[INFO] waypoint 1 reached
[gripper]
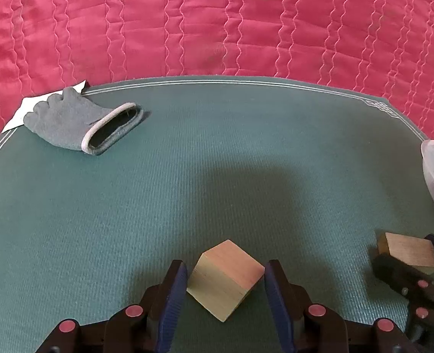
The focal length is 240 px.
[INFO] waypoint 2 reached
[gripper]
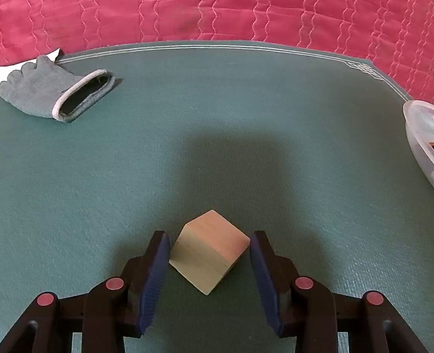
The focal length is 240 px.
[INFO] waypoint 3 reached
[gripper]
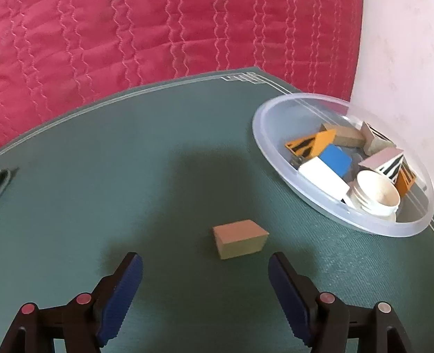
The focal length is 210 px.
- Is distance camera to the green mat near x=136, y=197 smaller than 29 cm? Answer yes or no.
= Yes.
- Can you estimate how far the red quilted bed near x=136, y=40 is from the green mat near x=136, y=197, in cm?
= 33.3
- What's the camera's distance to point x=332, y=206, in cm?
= 12.8
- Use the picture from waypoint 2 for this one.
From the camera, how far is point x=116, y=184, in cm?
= 16.1
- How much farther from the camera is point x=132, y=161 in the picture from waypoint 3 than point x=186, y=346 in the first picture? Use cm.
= 11.7
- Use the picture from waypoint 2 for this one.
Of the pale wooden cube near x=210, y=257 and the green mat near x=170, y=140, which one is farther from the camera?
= green mat
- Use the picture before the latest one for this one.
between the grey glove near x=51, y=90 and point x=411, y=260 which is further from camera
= grey glove near x=51, y=90
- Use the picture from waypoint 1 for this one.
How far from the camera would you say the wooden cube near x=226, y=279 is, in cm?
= 10.5
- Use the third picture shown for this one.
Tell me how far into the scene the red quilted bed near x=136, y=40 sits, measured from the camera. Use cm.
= 33.3
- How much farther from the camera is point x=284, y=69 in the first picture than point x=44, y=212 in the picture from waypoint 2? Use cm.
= 27.0
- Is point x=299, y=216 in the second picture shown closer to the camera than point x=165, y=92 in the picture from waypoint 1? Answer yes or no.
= Yes.
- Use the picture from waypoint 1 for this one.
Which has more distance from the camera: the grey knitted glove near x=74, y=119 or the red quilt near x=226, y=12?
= red quilt
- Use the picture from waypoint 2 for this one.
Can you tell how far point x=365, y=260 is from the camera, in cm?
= 13.4
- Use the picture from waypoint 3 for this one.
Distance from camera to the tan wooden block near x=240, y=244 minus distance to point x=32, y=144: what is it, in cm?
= -13.3
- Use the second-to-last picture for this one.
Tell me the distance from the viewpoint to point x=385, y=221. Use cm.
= 15.6
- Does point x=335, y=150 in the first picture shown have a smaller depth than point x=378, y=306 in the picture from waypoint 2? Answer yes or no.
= No.
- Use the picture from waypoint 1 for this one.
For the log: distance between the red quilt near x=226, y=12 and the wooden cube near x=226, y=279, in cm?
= 40.2
